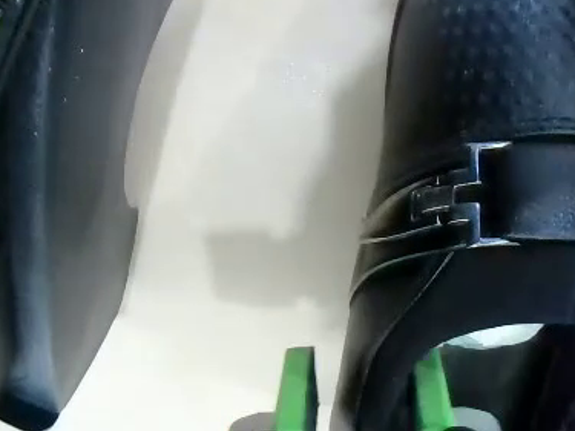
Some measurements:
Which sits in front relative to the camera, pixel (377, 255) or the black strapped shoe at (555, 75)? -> black strapped shoe at (555, 75)
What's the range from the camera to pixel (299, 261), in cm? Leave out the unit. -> 20.4
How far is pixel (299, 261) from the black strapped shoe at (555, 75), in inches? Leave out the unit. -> 4.7
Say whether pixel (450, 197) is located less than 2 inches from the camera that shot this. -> No
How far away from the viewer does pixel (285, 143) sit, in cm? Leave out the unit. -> 18.9
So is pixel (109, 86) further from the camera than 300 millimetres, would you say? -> No
